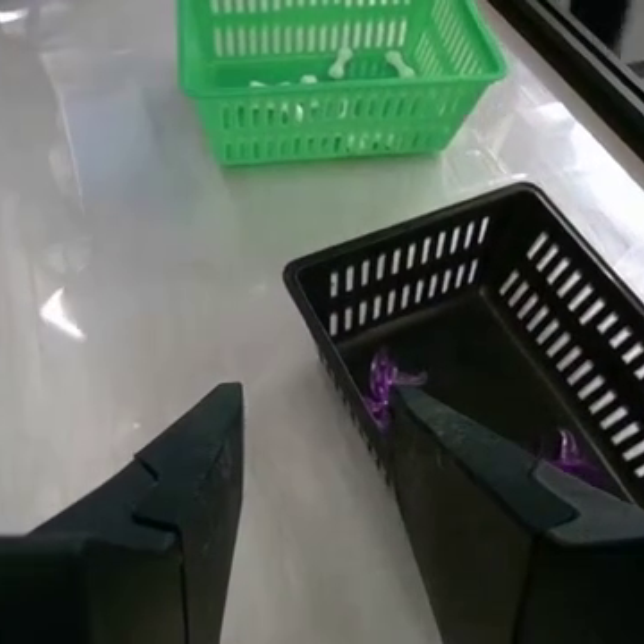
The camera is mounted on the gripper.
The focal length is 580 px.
Q: in the gripper frame, how should the end effector translate to align with the green basket at <267, 42>? Give it in inches. Answer in a sentence.

To point right at the green basket at <267, 42>, I need to shift 0.6 inches left and 3.4 inches up.

Do we move right or left to line up with the black basket at <474, 288>? Answer in a sentence.

To line up with the black basket at <474, 288>, the gripper must shift right.

Can you tell how far the green basket at <267, 42> is from the camera? Give it in inches. Answer in a sentence.

In camera coordinates, the green basket at <267, 42> has a depth of 13.5 inches.

